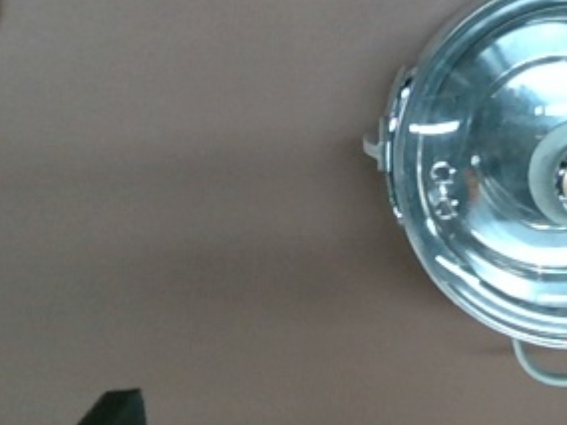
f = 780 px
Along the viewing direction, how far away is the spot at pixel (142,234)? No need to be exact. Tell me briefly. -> Looks like 0.68 m.
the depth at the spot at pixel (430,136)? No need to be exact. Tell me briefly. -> Roughly 0.50 m from the viewpoint.
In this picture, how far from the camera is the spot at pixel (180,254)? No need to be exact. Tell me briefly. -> Roughly 0.68 m from the viewpoint.
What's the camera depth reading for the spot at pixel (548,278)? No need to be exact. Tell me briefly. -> Roughly 0.56 m.
